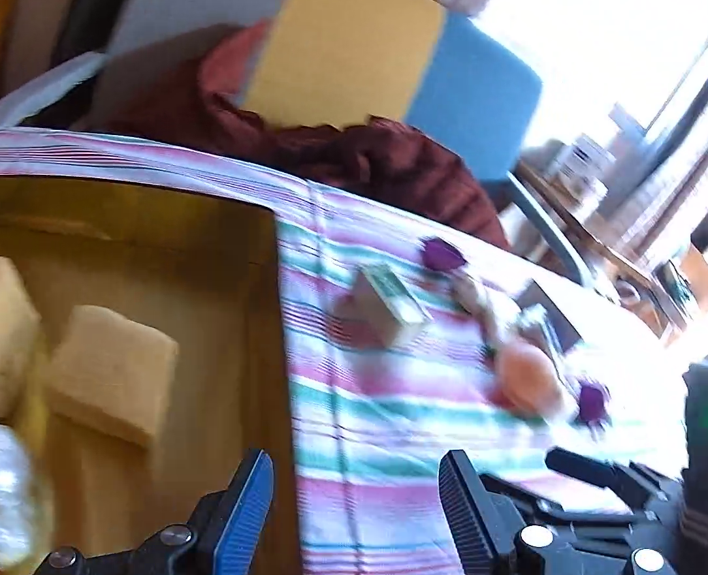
Between the striped tablecloth @ (364, 436) and the gold tray @ (259, 312), how far is it?

about 10.4 cm

Find the distance between the surface at (364, 328) and the surface at (577, 341).

about 26.9 cm

Out of the surface at (63, 116) and the striped tablecloth @ (364, 436), which one is the farther away?

the surface at (63, 116)

Find the depth of the gold tray @ (259, 312).

about 25.4 cm

Could you tell me how far apart the surface at (347, 326) and the surface at (279, 175) really are?

about 23.8 cm

Between the surface at (577, 341) and the surface at (347, 326), which is at greater depth?

the surface at (577, 341)

Calculate the distance from the surface at (519, 170) to the surface at (63, 116).

about 143.1 cm

